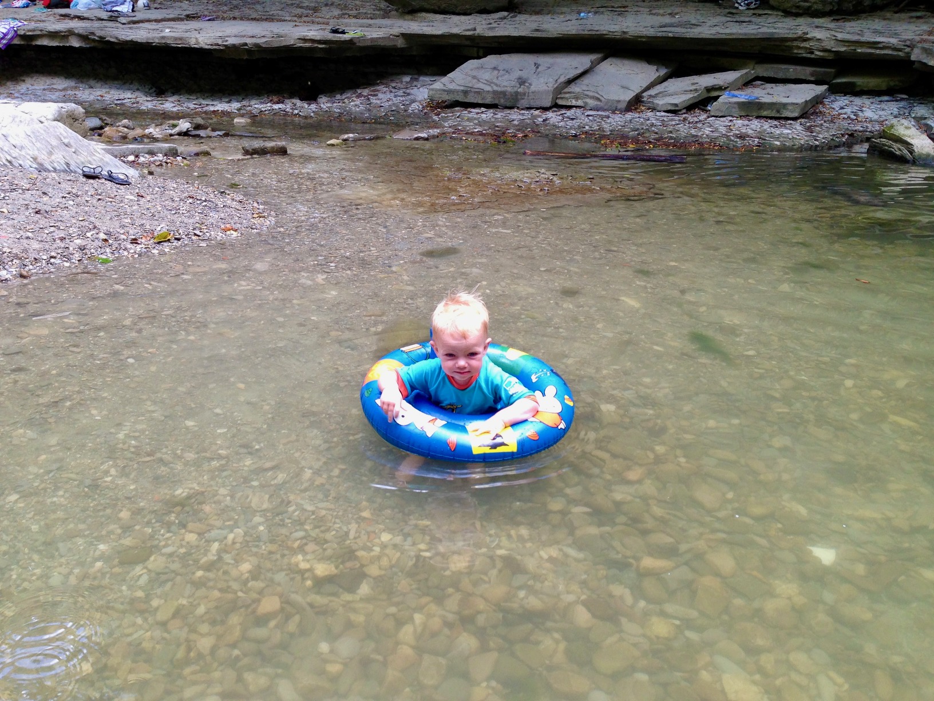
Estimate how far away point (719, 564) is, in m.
2.326
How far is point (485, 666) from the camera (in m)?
1.979
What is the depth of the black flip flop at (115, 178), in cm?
606.6
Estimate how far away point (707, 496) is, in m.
2.627
